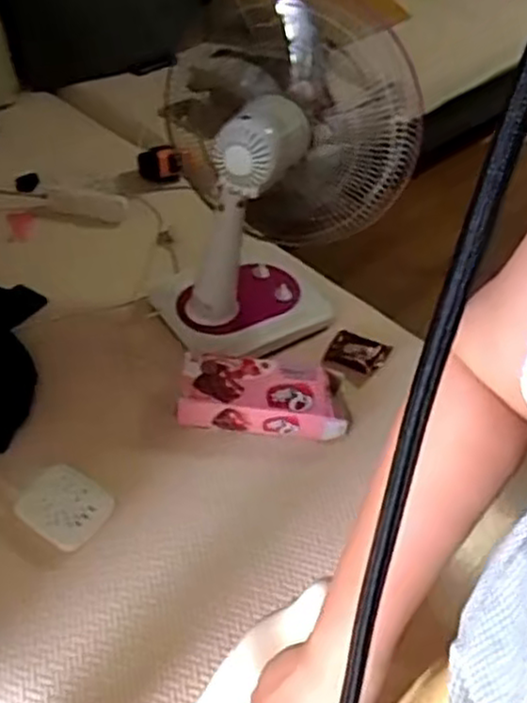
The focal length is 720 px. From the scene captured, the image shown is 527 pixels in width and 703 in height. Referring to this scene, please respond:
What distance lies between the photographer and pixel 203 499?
3.471 feet

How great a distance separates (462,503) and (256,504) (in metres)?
0.622

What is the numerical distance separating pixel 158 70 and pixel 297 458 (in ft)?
4.557

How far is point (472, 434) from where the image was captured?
46.8 centimetres

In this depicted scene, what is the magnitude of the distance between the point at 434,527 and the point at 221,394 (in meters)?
0.689

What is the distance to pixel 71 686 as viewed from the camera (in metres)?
0.874

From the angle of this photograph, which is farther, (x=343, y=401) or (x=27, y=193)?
(x=27, y=193)

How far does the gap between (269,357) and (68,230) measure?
1.665 ft

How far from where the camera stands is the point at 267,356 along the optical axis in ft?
4.127

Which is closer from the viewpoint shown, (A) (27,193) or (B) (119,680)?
(B) (119,680)

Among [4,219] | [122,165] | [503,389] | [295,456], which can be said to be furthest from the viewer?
[122,165]

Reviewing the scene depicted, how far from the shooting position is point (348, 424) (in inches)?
44.99

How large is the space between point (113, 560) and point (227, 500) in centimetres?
18.3

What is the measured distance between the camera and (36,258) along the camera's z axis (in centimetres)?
147.9

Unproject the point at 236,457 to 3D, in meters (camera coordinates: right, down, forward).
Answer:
(-0.042, 0.162, 1.119)

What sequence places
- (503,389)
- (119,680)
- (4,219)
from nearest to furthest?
(503,389) < (119,680) < (4,219)

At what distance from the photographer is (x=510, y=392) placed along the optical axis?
45.7 cm

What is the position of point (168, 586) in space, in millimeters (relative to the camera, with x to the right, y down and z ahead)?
(-126, 313, 978)

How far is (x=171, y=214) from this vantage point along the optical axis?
152.4 centimetres

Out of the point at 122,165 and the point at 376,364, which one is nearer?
the point at 376,364

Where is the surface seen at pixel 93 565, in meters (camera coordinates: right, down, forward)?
(-0.227, 0.284, 0.972)

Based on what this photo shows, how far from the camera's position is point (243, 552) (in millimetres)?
1022

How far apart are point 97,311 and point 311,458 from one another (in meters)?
0.473
